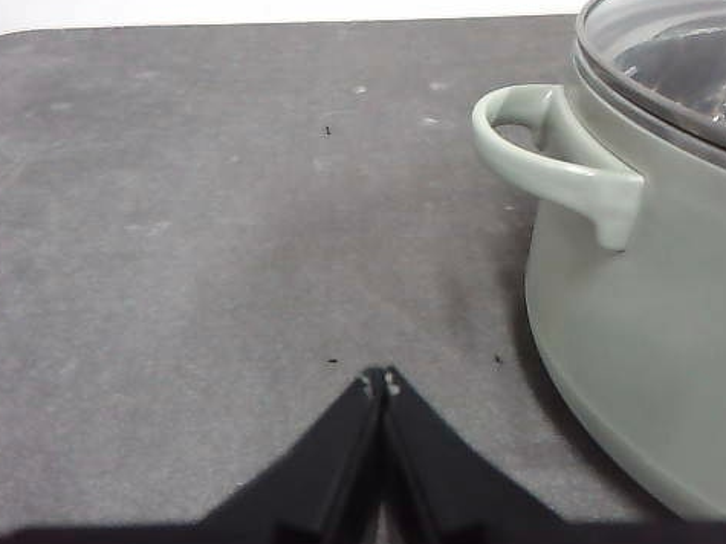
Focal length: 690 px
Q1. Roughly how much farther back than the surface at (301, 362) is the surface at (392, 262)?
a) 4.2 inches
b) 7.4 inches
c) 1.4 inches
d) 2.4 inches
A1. d

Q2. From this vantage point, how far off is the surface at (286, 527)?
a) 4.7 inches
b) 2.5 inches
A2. b

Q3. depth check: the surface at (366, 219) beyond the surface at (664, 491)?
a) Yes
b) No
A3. a

